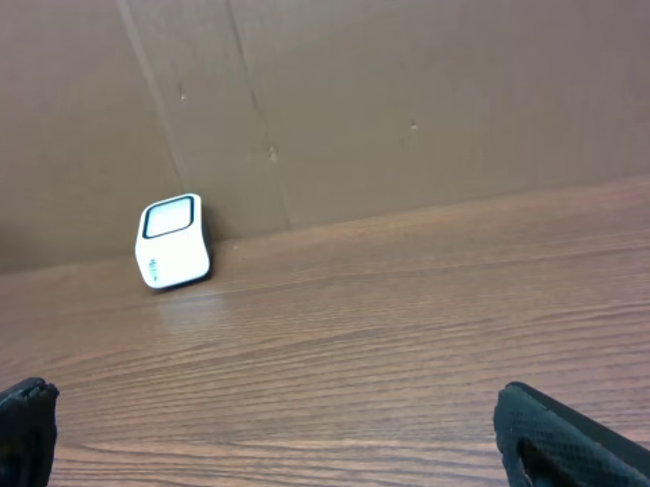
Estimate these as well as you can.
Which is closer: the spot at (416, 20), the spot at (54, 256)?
The spot at (416, 20)
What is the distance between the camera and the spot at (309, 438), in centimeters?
31.2cm
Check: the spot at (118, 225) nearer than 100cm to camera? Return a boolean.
True
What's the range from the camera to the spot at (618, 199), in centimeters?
52.6cm
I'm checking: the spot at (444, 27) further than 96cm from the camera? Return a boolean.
False
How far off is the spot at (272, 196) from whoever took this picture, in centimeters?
64.0cm
